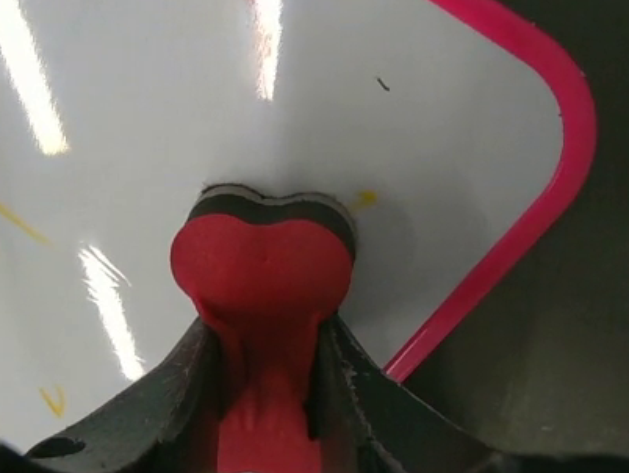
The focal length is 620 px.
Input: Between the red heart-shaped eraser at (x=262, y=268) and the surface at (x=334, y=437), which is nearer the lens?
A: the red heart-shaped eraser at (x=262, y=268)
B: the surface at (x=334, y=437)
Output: B
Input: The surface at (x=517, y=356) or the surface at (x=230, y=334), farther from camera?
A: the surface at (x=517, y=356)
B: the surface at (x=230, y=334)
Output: A
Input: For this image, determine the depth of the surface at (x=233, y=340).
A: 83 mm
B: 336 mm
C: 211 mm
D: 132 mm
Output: D
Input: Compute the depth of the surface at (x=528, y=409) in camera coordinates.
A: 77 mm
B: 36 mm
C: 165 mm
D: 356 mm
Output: C
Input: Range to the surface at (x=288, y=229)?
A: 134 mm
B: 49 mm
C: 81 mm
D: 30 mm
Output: A
